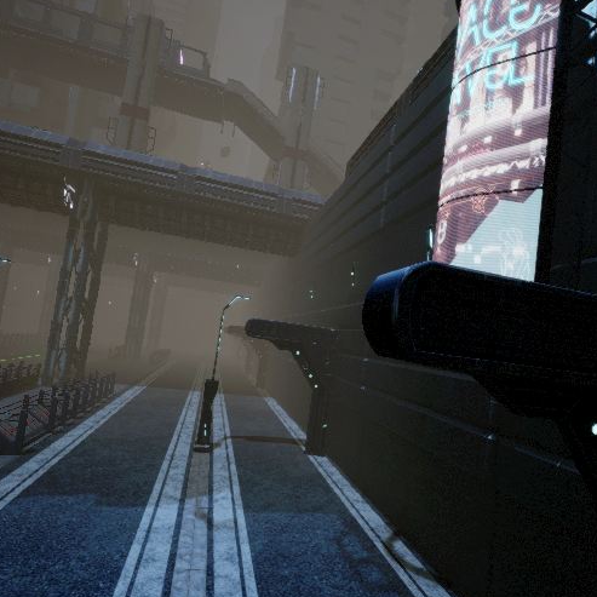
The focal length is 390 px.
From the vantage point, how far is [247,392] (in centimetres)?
2903

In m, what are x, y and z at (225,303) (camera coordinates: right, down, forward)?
(-14.42, 1.17, 79.26)

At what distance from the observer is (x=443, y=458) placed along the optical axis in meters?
7.54

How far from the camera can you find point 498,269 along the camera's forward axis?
23.6 ft

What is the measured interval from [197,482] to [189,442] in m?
4.15

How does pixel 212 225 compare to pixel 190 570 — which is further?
pixel 212 225

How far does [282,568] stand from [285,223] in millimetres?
20677

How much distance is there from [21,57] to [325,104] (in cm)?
3340

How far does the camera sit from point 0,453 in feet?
37.1

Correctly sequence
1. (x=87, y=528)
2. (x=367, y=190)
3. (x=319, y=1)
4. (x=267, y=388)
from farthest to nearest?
(x=319, y=1), (x=267, y=388), (x=367, y=190), (x=87, y=528)

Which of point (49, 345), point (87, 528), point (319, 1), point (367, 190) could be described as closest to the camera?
point (87, 528)

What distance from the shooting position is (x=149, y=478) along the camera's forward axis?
10.7 m

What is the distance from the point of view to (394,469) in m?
9.71

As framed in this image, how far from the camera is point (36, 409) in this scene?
14.2 meters

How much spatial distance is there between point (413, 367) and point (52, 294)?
2269 inches

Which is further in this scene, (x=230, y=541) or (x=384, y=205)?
(x=384, y=205)

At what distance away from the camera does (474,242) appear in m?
8.06

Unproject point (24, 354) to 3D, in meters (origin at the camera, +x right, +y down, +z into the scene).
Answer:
(-27.55, 5.76, 40.70)

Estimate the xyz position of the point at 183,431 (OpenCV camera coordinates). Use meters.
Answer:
(-4.70, 5.53, 16.00)

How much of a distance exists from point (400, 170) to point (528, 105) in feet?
16.5

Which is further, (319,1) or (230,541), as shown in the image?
(319,1)

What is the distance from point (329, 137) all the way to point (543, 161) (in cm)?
5134

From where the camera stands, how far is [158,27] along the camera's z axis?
1395 inches
